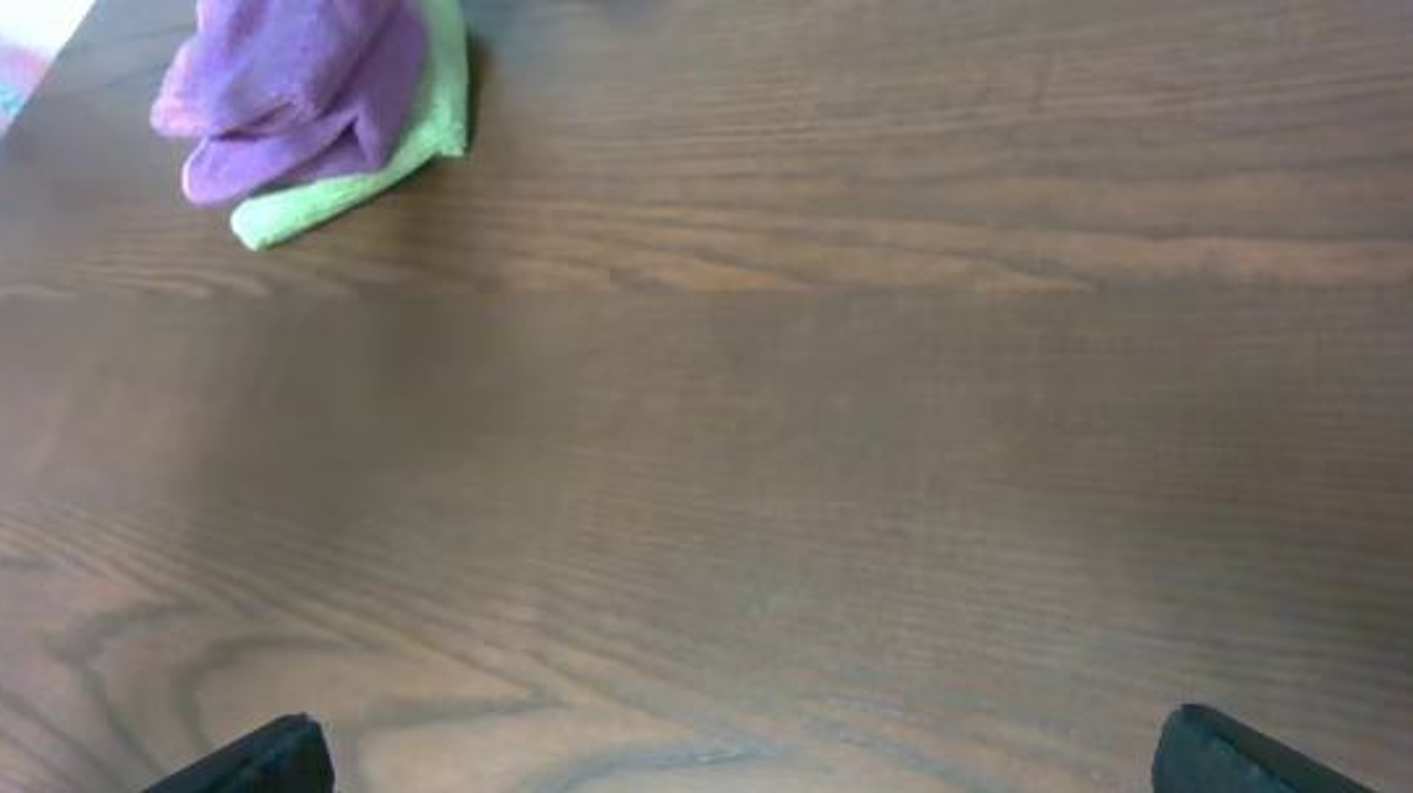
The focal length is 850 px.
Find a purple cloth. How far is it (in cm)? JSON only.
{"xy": [296, 119], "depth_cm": 43.8}
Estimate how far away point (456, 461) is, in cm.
38.5
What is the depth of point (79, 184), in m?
0.673
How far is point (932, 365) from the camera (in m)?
0.308
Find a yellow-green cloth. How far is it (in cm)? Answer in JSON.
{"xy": [278, 213], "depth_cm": 49.8}
